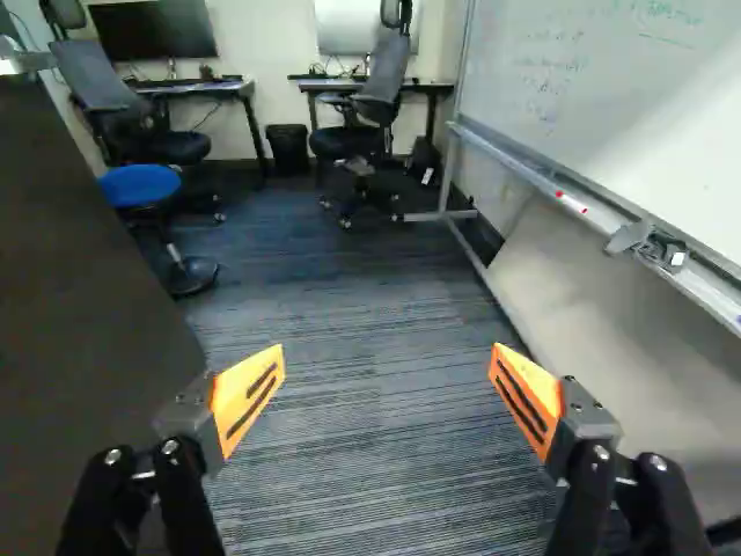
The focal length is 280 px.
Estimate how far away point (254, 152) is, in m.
2.828
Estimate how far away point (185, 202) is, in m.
2.134
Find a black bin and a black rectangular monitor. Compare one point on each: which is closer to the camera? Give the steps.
Black bin: pixel (286, 138), depth ≈ 255.6 cm
Black rectangular monitor: pixel (153, 29), depth ≈ 199.2 cm
Compare the depths: 199.2 < 255.6
Answer: black rectangular monitor
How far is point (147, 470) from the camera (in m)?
0.101
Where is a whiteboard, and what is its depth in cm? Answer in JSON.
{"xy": [621, 89], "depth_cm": 66.9}
